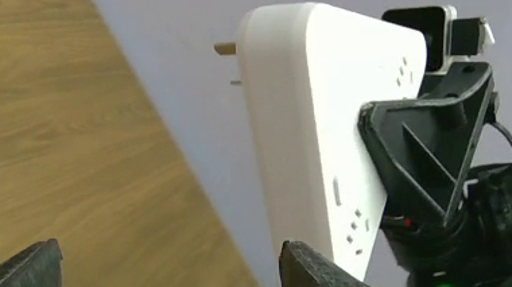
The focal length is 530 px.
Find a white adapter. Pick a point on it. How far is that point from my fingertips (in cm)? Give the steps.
Where the fingertips would meet: pixel (170, 249), depth: about 14.9 cm
White adapter: pixel (314, 59), depth: about 18.5 cm
Forward = object depth - fingertip depth = 18.5 - 14.9 = 3.6 cm
Right of the fingertips: about 4.9 cm
Down from the fingertips: about -6.3 cm
Total distance = sqrt(forward^2 + right^2 + down^2) = sqrt(3.6^2 + 4.9^2 + (-6.3)^2) = 8.8 cm
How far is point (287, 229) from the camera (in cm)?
22.0
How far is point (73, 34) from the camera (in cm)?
68.3
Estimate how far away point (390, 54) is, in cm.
24.1
